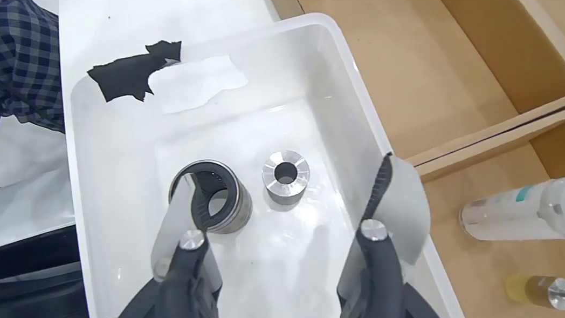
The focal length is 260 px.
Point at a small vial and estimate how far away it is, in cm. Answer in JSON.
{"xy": [543, 291], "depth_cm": 18.5}
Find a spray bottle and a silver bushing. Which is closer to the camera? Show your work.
Spray bottle: pixel (537, 211), depth ≈ 15.8 cm
Silver bushing: pixel (284, 188), depth ≈ 20.2 cm
Depths: 15.8 < 20.2
Closer to the camera: spray bottle
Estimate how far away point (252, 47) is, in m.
0.195
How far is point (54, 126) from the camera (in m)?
0.456
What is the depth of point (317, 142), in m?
0.265
